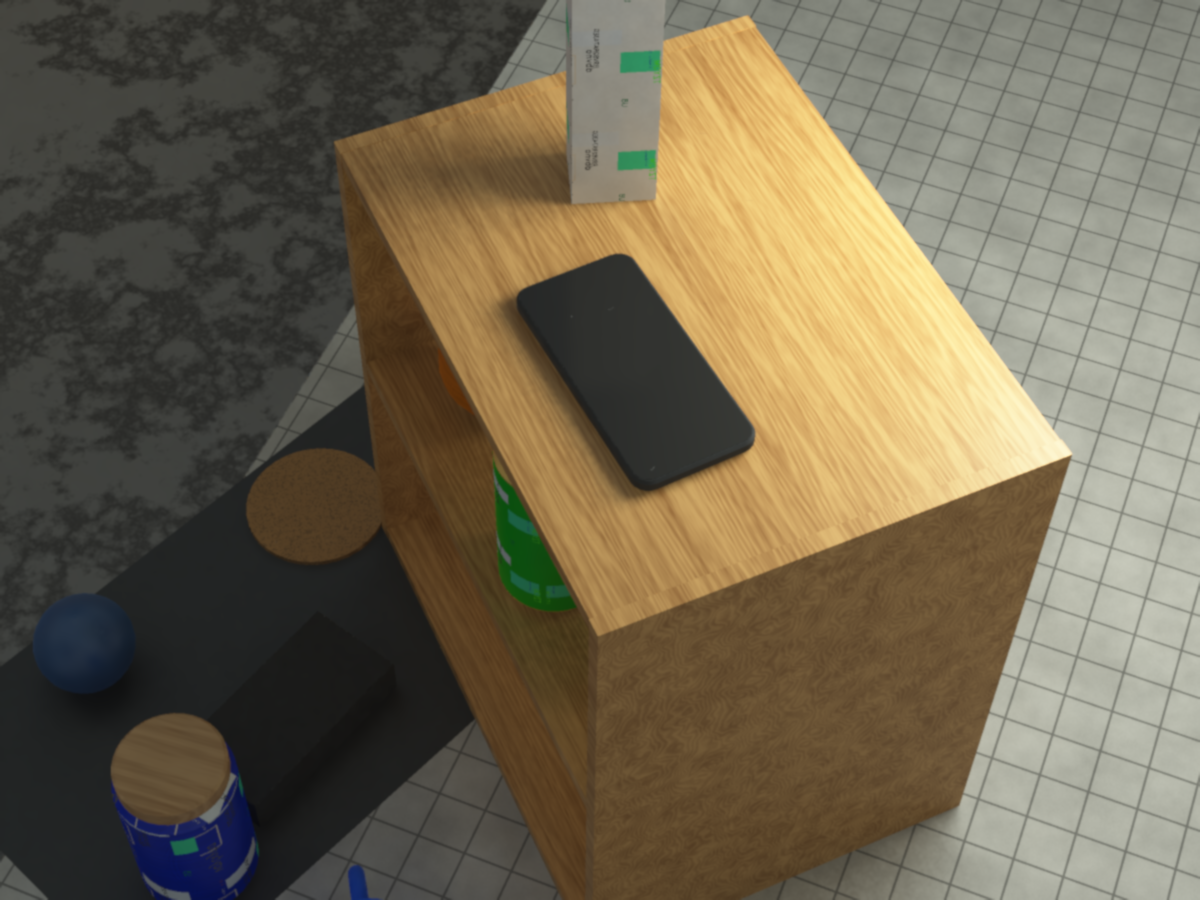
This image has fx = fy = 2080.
Q1. How far does the phone at (635, 371) lie from the point of view of this shot?
A: 6.4 feet B: 1.1 feet C: 3.5 feet D: 1.9 feet
A1. C: 3.5 feet

Q2. How far does the spot at (1101, 34) lie from the point of view of this shot?
A: 3.6 feet B: 2.1 feet C: 1.3 feet D: 5.9 feet
A2. D: 5.9 feet

Q3. How far does the ball at (84, 643) lie from the point of view of this shot?
A: 4.5 feet B: 9.8 feet C: 21.4 feet D: 46.9 feet
A3. A: 4.5 feet

Q4. How far does the spot at (473, 425) lie from the point of view of this shot?
A: 4.3 feet B: 7.3 feet
A4. A: 4.3 feet

Q5. How far does the spot at (818, 647) lie from the point of view of this shot?
A: 15.2 feet B: 3.6 feet C: 7.4 feet
A5. B: 3.6 feet

